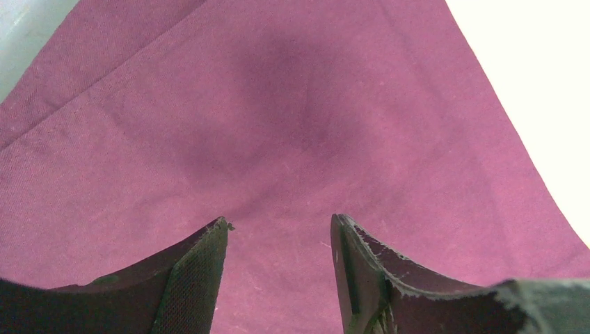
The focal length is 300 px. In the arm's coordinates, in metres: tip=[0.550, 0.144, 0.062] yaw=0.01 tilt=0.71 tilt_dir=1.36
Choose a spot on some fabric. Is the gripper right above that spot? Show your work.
Fabric: pixel (273, 114)
Going straight down, the gripper lands at: (273, 197)
Gap right in the image ≈ 0.000 m
Gap up in the image ≈ 0.052 m
Image right, in the arm's axes = (cos(yaw), sin(yaw)) = (cos(0.01), sin(0.01)) = (1.000, 0.010)
Image up, in the arm's axes = (-sin(yaw), cos(yaw)) = (-0.010, 1.000)
Move = gap right × image right + gap up × image up = 0.000 × (1.000, 0.010) + 0.052 × (-0.010, 1.000) = (-0.001, 0.052) m
Goal = tip + move = (0.550, 0.144) + (-0.001, 0.052) = (0.549, 0.196) m
Length of the move = √((-0.001)² + 0.052²) = 0.052 m
Lined up (within 0.02 m)? 0.052 ≥ 0.02, so no
